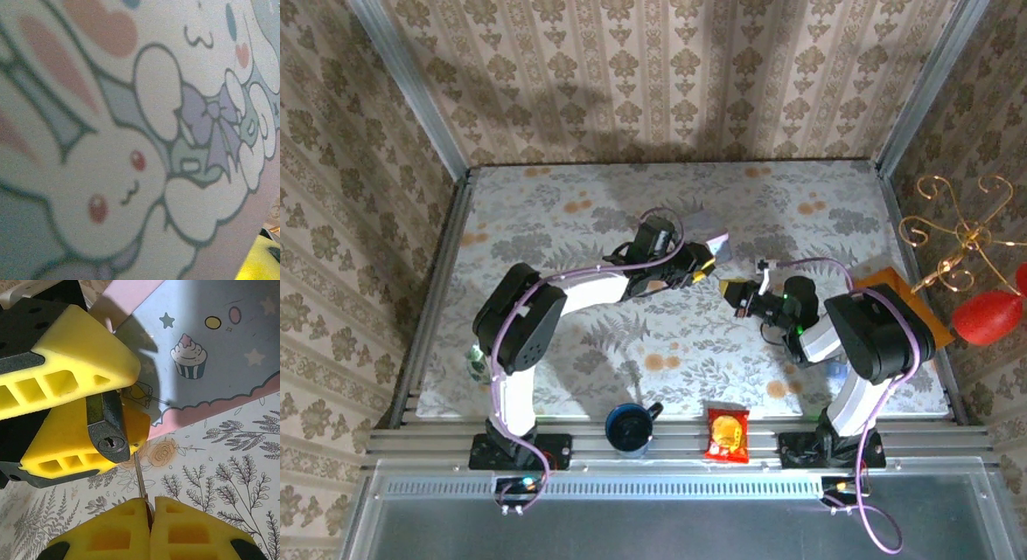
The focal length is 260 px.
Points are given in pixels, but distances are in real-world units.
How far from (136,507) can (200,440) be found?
0.446 feet

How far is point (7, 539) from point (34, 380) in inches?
13.23

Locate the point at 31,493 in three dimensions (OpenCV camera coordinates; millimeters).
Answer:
(-157, 107, 378)

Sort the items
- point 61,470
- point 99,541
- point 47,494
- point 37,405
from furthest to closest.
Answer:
point 47,494
point 61,470
point 37,405
point 99,541

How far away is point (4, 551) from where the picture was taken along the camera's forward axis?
0.333 meters

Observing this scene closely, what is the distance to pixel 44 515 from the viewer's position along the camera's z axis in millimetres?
316

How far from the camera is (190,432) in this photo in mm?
223

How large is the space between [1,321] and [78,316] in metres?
0.033

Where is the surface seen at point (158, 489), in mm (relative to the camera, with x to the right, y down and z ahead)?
(15, 57, 211)

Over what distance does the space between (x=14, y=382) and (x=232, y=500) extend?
14.0 centimetres

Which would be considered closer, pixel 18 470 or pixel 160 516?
pixel 160 516

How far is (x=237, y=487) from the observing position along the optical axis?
0.536 feet

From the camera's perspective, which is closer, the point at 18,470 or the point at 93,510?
the point at 18,470

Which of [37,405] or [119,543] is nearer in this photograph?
[119,543]

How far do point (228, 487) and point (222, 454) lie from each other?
0.086 ft

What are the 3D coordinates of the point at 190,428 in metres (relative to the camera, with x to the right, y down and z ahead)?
(0.045, 0.007, 0.225)

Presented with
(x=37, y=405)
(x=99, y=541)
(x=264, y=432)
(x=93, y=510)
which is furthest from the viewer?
(x=93, y=510)

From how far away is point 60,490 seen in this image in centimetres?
32.3

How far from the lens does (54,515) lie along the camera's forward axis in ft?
0.980

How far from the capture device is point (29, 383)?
0.093m

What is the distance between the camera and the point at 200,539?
72 mm

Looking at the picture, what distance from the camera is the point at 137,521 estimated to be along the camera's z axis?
74 mm
